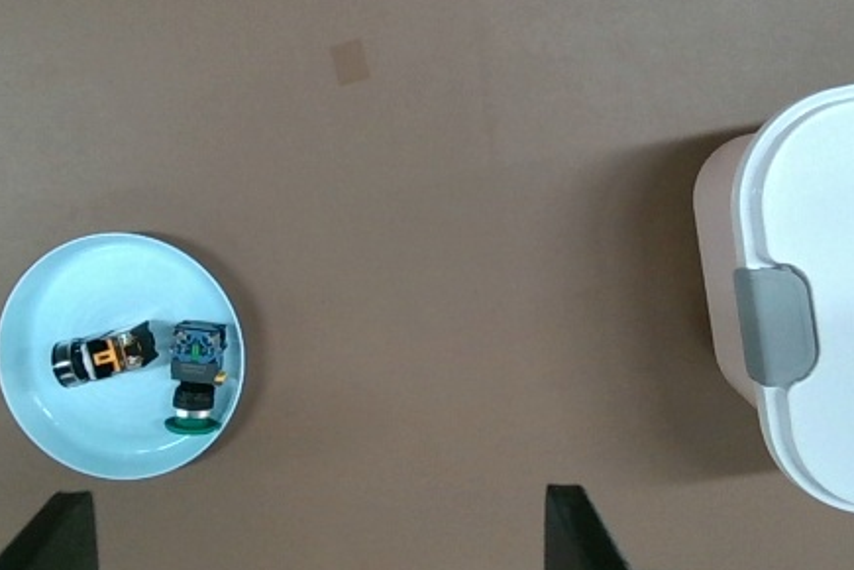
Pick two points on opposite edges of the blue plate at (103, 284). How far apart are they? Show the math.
True size ≈ 18.3 cm
Edge pixels: (120, 234), (120, 478)
Apparent size = 478 − 234 = 244 px
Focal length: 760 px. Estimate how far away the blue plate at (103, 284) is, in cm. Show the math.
Depth = focal length × true size ÷ apparent size = 760 × 18.3 ÷ 244 = 57.0 cm
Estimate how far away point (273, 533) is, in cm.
58.3
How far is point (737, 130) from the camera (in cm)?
55.1
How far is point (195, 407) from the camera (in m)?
0.54
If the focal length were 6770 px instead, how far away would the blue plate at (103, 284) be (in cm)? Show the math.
Depth = focal length × true size ÷ apparent size = 6770 × 18.3 ÷ 244 = 507.8 cm
